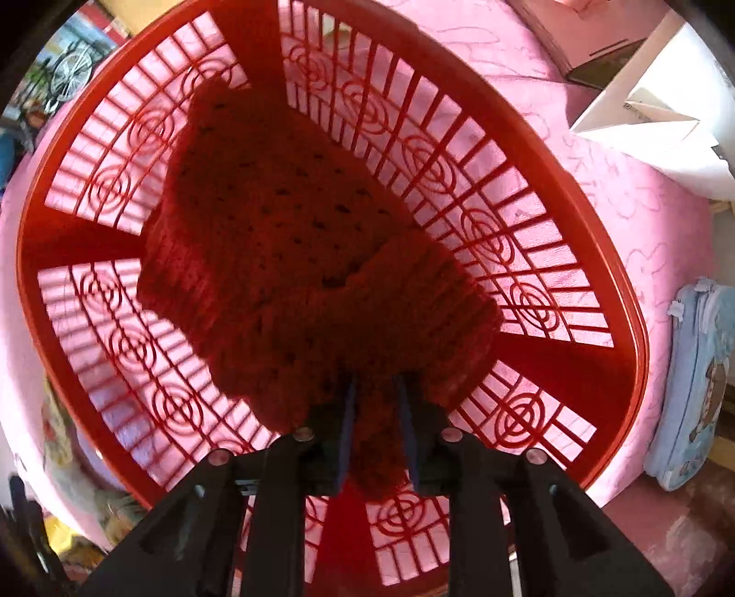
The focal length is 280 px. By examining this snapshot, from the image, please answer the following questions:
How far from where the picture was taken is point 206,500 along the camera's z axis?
0.160ft

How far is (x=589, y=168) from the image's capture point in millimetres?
201

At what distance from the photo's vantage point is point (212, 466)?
61 millimetres

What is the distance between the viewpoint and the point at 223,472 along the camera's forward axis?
0.196 feet

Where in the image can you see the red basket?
(611,285)

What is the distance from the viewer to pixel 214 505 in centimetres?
4.8

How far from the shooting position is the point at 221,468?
61 mm
